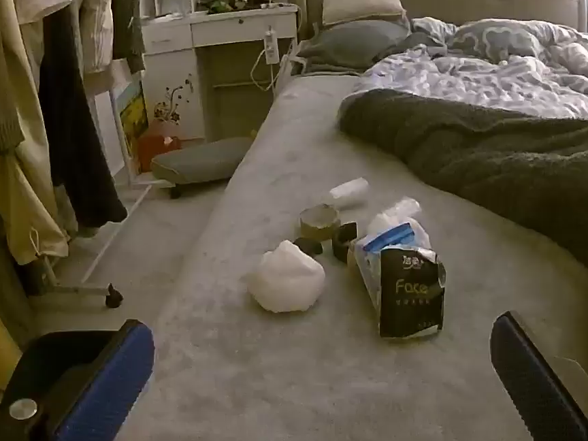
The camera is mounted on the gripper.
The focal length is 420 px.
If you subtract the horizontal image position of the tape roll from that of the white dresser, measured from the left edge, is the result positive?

no

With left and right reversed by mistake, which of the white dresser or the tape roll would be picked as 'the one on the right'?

the white dresser

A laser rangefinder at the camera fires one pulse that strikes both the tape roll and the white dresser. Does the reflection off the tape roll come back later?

no

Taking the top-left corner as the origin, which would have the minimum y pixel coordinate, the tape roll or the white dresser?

the white dresser

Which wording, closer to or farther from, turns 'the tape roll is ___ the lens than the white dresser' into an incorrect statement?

farther from

